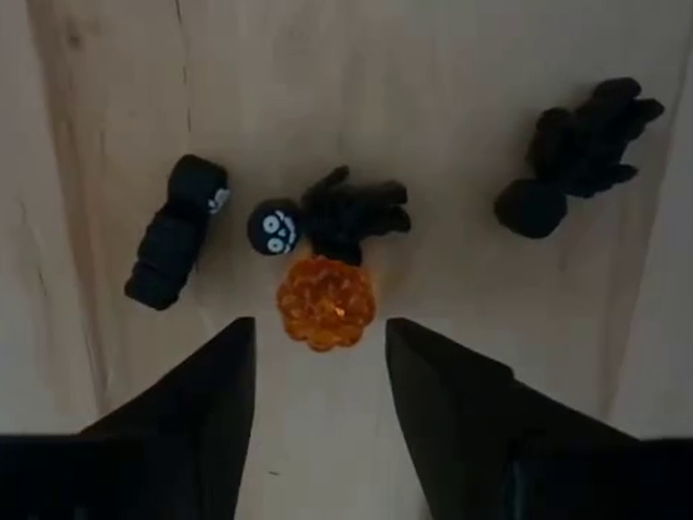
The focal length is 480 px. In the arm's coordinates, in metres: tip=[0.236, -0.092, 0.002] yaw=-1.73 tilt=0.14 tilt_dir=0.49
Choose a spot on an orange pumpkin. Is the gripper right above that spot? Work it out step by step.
Orange pumpkin: at (328, 301)
Spot straight below the gripper: (333, 342)
Gap right in the picture ≈ -0.001 m
Gap up in the picture ≈ 0.011 m
Picture right, in the arm's axes = (cos(yaw), sin(yaw)) = (cos(-1.73), sin(-1.73)) = (-0.159, -0.987)
Picture up, in the arm's axes = (-sin(yaw), cos(yaw)) = (0.987, -0.159)
Move = gap right * picture right + gap up * picture up = -0.001 * (-0.159, -0.987) + 0.011 * (0.987, -0.159) = (0.011, -0.001) m
New position = tip + move = (0.236, -0.092) + (0.011, -0.001) = (0.247, -0.093) m
Length of the move = sqrt(0.011^2 + (-0.001)^2) = 0.011 m
Lined up (within 0.02 m)? 0.011 < 0.02, so yes
